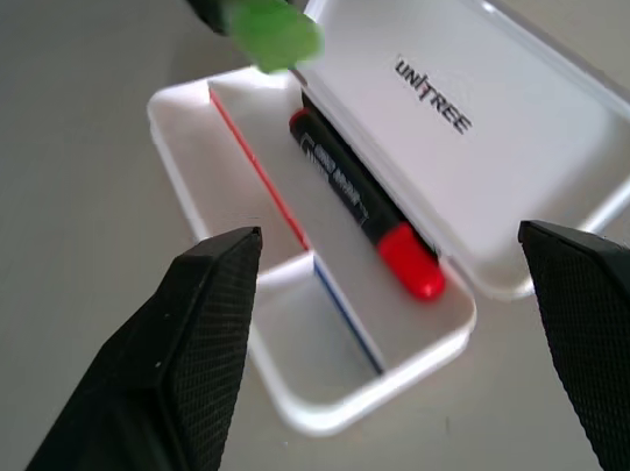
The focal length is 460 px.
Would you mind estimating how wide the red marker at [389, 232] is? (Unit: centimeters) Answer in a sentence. Measured across, the red marker at [389, 232] comes to 1.9 cm.
